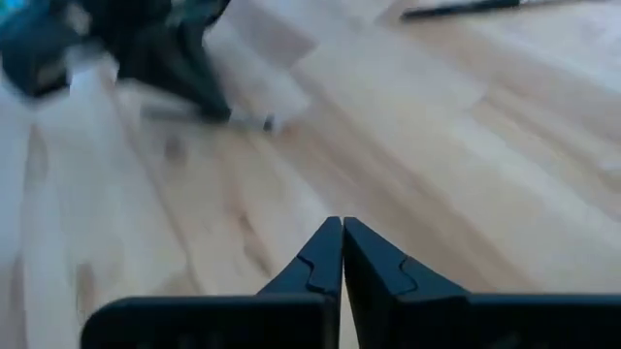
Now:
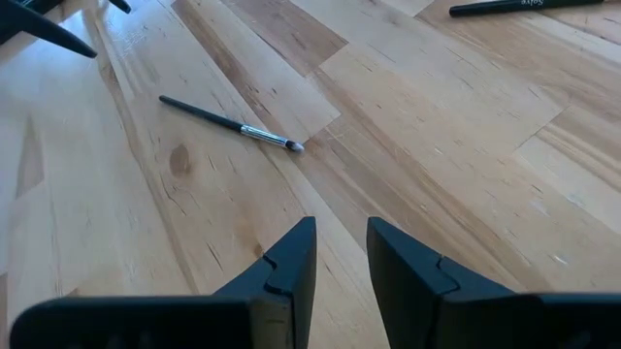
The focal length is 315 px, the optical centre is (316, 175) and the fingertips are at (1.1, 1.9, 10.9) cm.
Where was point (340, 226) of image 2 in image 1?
[311, 191]
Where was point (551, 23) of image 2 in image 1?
[484, 23]
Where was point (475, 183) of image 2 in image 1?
[421, 153]
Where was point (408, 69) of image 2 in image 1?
[368, 64]
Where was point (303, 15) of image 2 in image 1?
[280, 22]
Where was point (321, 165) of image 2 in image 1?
[295, 143]
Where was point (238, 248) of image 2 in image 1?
[226, 217]
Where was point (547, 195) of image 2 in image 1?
[473, 160]
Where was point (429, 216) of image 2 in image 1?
[384, 181]
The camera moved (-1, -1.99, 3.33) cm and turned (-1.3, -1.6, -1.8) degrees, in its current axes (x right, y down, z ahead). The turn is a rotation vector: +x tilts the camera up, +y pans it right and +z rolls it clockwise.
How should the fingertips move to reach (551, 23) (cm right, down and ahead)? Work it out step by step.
Match in image 1: (484, 23)
Lens distortion: small
Corrected for the turn = (484, 23) rotated by (1.3, 1.6, 1.8) degrees = (502, 17)
Shift in x = 502 - 551 = -49 px
Pixels from centre = 502 - 316 = 186 px
Depth = (focal length * move right - pixels from centre * move ahead) / shift = (315 * (-1) - 186 * 3.33) / (-49) = (-315 - 619.38) / (-49) = -934.38 / (-49) = 19.1 cm
Right of the camera ≈ 14.4 cm
Down from the camera ≈ -9.3 cm
Offset = (right, down, depth) - fingertips = (14.4, -9.3, 19.1) - (1.1, 1.9, 10.9) = (13.3, -11.2, 8.2) cm
Is that point where the fingertips would close? no
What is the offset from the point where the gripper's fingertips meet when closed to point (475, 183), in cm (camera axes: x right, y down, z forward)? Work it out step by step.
Match in image 1: (421, 153)
Lens distortion: small
Corrected for the turn = (421, 153) rotated by (1.3, 1.6, 1.8) degrees = (432, 149)
Shift in x = 432 - 475 = -43 px
Pixels from centre = 432 - 316 = 116 px
Depth = (focal length * move right - pixels from centre * move ahead) / shift = (315 * (-1) - 116 * 3.33) / (-43) = (-315 - 386.28) / (-43) = -701.28 / (-43) = 16.3 cm
Right of the camera = (x - centre x) * depth / focal length = (475 - 316) * 16.3 / 315 = 8.2 cm
Down from the camera = (y - centre y) * depth / focal length = (183 - 175) * 16.3 / 315 = 0.4 cm
Offset = (right, down, depth) - fingertips = (8.2, 0.4, 16.3) - (1.1, 1.9, 10.9) = (7.1, -1.5, 5.4) cm
Is that point where the fingertips would close? no
